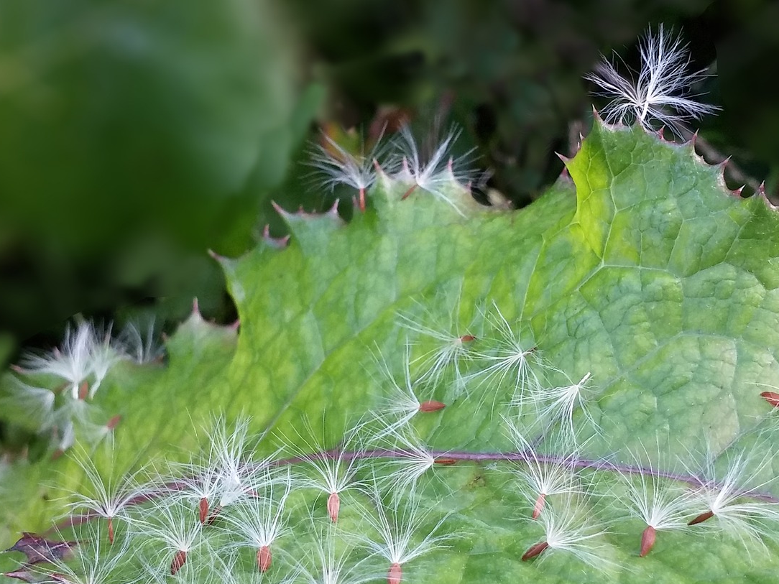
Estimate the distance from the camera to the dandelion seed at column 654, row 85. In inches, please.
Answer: 4.6 in.
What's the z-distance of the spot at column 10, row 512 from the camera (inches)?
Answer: 4.3 in.
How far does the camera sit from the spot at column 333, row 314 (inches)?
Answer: 4.1 in.
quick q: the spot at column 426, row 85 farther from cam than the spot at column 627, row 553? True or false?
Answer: True.
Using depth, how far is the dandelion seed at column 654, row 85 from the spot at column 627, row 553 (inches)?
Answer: 2.1 in.
